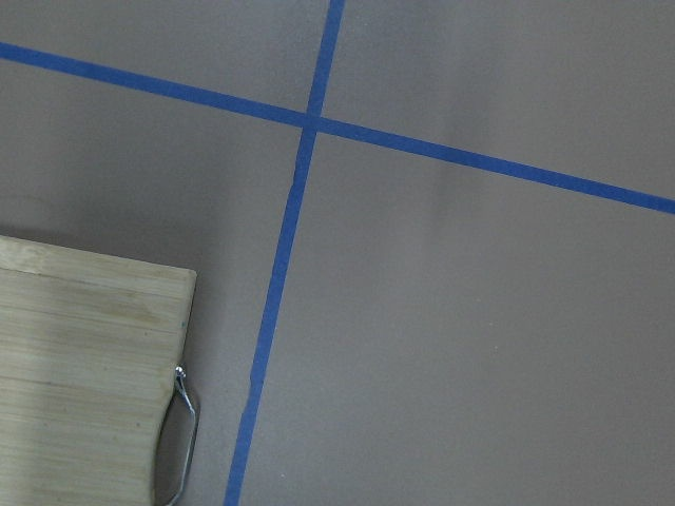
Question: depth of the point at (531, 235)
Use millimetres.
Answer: Its depth is about 353 millimetres.

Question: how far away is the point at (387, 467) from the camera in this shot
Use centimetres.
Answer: The point at (387, 467) sits about 34.8 centimetres away.

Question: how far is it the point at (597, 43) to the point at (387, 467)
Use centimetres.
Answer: Roughly 34.1 centimetres in a straight line.

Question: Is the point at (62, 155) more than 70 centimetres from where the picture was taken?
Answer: nope

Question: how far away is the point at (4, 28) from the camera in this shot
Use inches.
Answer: I'd estimate 12.3 inches.

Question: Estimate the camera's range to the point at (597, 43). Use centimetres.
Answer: 35.2 centimetres or so.

